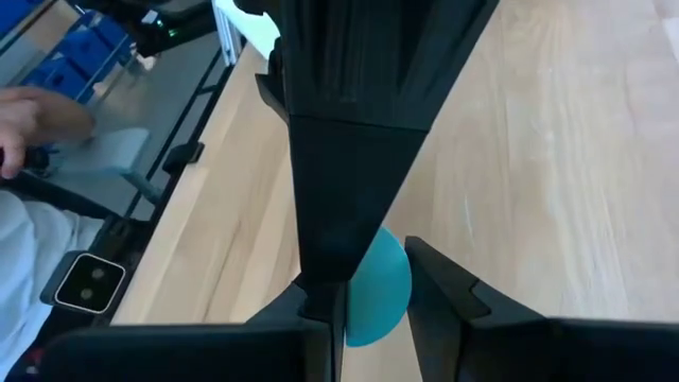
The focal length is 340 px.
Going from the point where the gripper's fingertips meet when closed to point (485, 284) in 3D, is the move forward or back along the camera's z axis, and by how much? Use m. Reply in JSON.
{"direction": "back", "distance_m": 0.036}

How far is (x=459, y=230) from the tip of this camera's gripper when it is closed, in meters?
0.12

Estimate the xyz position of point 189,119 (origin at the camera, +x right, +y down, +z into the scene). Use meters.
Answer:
(-0.973, -0.480, 2.204)

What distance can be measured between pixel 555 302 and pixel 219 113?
15.04 inches

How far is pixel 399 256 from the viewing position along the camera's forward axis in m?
0.09

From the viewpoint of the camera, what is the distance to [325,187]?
71mm

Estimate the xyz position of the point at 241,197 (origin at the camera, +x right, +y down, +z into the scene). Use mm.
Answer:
(-90, 4, 313)

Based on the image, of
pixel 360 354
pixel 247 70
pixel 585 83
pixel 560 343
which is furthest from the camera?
pixel 247 70

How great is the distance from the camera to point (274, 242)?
26.9cm

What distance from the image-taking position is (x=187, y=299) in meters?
0.28

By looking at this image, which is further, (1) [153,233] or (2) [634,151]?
(1) [153,233]

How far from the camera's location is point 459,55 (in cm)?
6.5

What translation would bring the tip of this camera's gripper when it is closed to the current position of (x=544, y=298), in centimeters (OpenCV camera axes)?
(9.3, 3.4, 6.3)

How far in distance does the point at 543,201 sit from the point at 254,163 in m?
0.24

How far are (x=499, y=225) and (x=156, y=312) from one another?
0.27 meters

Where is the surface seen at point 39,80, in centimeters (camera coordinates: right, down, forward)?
(-213.5, -80.8, 241.4)

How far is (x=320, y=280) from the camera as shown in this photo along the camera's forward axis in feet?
0.25

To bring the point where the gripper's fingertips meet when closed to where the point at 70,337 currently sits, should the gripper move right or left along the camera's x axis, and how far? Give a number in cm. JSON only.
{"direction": "left", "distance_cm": 3.9}

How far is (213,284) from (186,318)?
0.107 ft

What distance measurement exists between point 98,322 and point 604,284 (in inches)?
14.77

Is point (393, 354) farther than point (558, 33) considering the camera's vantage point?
No

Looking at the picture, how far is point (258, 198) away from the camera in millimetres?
302

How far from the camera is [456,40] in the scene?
0.07m

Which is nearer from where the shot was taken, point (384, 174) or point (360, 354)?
point (384, 174)

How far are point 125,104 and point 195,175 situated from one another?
3.00 m

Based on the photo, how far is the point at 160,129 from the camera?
7.463ft

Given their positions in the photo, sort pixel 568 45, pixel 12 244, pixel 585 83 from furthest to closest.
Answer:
pixel 12 244 > pixel 568 45 > pixel 585 83
